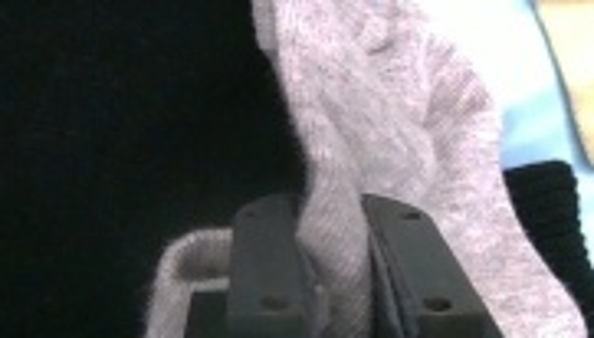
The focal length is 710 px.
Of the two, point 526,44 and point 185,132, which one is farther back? Point 526,44
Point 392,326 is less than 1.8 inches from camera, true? No
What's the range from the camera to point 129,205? 5.5 inches
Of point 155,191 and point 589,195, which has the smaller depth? Point 155,191
